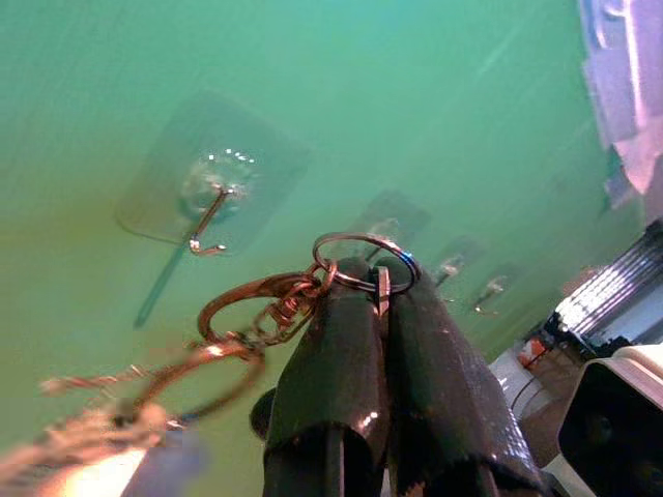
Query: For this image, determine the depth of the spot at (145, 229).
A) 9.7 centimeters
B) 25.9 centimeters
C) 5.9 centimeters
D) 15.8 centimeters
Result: D
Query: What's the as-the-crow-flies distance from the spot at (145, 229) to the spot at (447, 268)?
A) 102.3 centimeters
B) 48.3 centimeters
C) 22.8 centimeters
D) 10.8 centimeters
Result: C
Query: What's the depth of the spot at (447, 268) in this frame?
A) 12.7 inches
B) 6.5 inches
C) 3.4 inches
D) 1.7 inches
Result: A
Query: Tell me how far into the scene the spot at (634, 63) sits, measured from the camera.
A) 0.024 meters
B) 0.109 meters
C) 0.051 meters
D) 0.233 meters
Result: D
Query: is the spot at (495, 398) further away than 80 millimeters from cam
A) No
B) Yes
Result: A
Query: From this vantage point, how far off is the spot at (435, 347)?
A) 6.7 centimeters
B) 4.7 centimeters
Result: A
